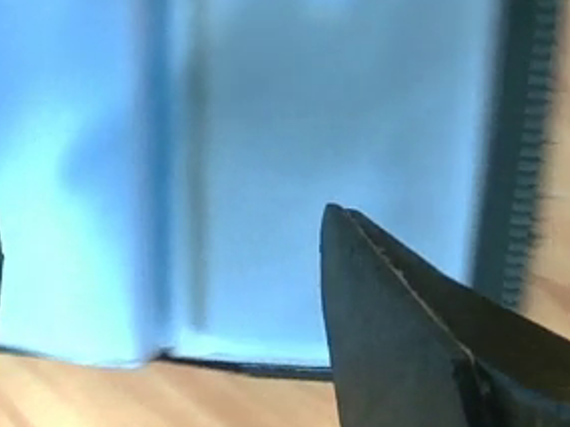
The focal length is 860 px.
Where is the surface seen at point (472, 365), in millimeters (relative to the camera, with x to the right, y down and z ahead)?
(17, 14, 83)

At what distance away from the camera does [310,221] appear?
18.2 cm

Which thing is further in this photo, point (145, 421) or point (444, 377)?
point (145, 421)

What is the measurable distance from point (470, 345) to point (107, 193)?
105 mm

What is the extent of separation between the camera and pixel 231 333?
19.3 centimetres

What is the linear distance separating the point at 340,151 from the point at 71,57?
0.188 feet

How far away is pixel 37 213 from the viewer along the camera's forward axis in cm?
18.0

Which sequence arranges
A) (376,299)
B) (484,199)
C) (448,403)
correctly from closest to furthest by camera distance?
(448,403), (376,299), (484,199)

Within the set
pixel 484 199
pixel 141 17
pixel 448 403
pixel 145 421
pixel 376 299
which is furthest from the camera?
pixel 145 421

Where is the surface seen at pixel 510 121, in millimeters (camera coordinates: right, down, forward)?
(44, -19, 177)

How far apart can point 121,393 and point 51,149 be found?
67mm

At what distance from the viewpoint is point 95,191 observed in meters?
0.177

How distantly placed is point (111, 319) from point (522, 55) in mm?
101

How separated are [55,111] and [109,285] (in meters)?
0.040

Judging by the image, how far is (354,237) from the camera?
0.127 meters

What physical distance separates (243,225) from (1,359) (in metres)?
0.074

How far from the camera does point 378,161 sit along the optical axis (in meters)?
0.177

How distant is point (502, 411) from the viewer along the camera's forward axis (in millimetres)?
73

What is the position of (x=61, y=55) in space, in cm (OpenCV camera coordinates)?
(-4.5, -3.2, 16.6)

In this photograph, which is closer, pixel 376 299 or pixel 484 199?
pixel 376 299

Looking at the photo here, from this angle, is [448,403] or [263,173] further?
[263,173]

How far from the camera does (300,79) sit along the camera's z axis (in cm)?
17.0

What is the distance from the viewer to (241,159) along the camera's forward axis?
6.97 inches
